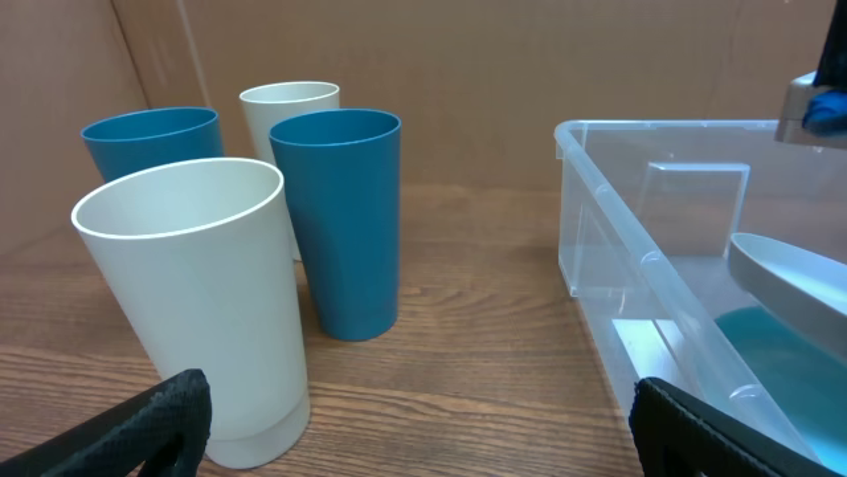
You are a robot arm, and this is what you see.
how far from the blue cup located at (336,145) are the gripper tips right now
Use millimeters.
190 mm.
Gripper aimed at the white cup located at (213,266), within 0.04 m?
No.
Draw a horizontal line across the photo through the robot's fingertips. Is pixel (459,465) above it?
No.
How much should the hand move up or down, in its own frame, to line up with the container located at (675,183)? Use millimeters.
53 mm down.
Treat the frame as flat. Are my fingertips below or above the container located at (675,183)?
Below.
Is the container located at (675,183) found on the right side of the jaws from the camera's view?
Yes.
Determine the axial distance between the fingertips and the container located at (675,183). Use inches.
11.9 in.
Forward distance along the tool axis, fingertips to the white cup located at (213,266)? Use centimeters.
8.6 cm.
